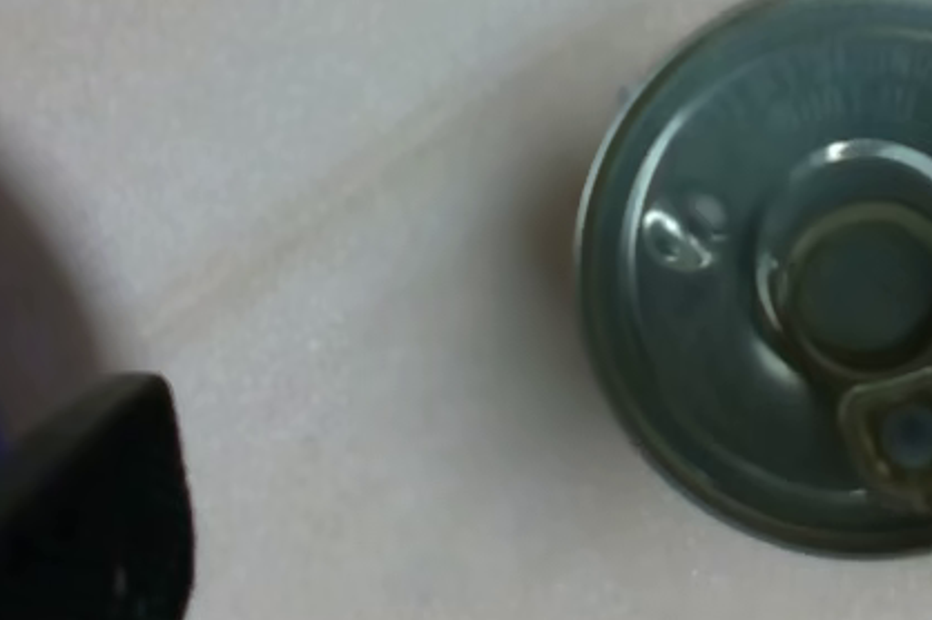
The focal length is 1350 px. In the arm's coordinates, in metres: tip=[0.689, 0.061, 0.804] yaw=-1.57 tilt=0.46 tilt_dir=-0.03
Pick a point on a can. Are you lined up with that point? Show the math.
Can: pixel (774, 253)
Spot straight below the gripper: (668, 388)
Offset right in the image ≈ 0.013 m
Offset up in the image ≈ 0.017 m
Image right, in the arm's axes = (cos(yaw), sin(yaw)) = (cos(-1.57), sin(-1.57)) = (0.001, -1.000)
Image up, in the arm's axes = (-sin(yaw), cos(yaw)) = (1.000, 0.001)
Move = offset right * image right + offset up * image up = 0.013 * (0.001, -1.000) + 0.017 * (1.000, 0.001) = (0.017, -0.013) m
New position = tip + move = (0.689, 0.061) + (0.017, -0.013) = (0.706, 0.048) m
Length of the move = sqrt(0.017^2 + (-0.013)^2) = 0.021 m
Lined up (within 0.02 m)? 0.021 >= 0.02, so no
